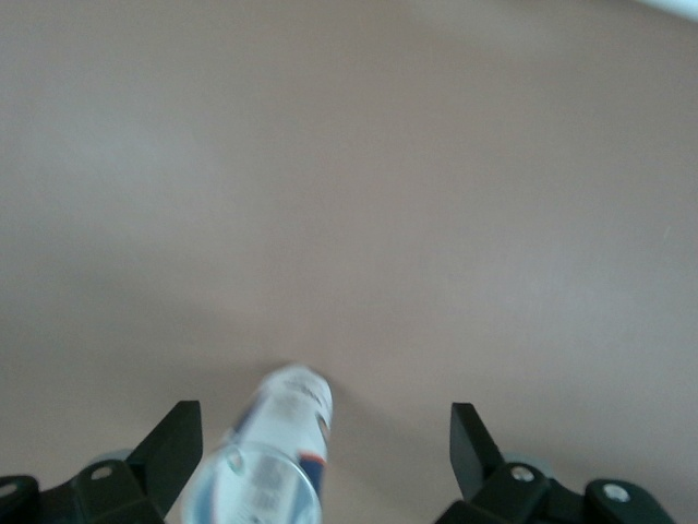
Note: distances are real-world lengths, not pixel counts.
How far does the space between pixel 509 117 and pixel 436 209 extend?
0.125 meters

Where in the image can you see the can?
(274, 460)

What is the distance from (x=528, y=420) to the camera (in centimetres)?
44.3

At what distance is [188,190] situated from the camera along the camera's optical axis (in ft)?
1.454

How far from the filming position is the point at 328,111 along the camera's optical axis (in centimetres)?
44.4

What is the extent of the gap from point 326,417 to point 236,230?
210mm

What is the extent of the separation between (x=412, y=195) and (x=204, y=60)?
26.2 cm

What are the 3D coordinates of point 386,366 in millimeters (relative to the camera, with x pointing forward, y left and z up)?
(443, -36, -104)

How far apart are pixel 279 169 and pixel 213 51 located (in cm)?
14.4

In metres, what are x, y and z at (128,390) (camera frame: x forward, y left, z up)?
(0.442, 0.236, -0.130)

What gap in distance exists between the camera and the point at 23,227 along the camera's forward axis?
44.3cm

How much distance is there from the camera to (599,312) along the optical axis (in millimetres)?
444

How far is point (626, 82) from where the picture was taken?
44.5cm

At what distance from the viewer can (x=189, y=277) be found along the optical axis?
443 millimetres

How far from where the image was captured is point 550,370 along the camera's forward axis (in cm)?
44.3
